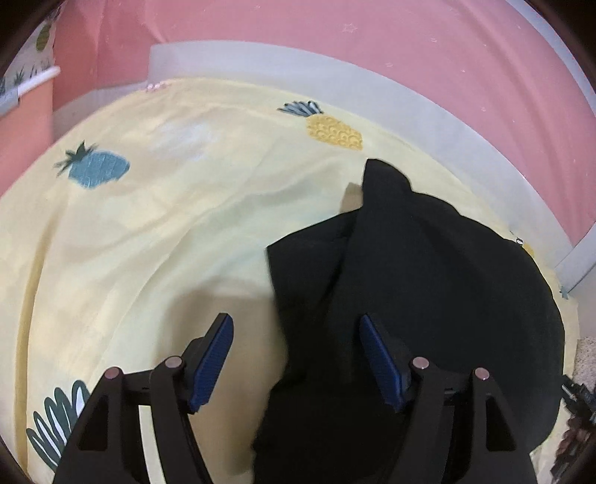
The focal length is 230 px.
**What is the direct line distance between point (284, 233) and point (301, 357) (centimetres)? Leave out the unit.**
13

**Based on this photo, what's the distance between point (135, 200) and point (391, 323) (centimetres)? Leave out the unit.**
26

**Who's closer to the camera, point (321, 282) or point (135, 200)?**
point (321, 282)

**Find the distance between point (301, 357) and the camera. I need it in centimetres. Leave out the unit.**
12

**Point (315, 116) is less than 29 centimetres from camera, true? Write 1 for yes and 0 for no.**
0

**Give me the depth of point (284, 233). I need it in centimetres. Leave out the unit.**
23

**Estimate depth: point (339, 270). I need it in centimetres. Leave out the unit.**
15

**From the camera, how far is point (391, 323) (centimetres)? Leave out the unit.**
13

